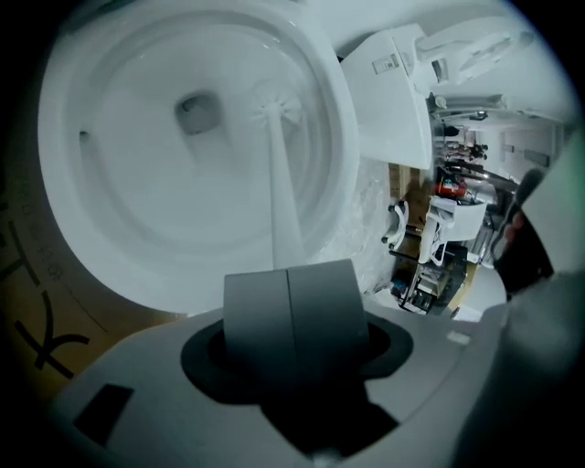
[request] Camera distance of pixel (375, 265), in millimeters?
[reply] 1325 millimeters from the camera.
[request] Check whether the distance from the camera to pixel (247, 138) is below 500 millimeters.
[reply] Yes
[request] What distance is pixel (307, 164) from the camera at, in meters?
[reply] I'd estimate 0.207 meters.
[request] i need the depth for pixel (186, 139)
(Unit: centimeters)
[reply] About 20.1 centimeters.
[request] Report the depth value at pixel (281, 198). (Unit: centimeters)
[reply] 10.7 centimeters.
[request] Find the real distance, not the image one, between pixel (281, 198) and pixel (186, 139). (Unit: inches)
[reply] Roughly 10.8 inches in a straight line.
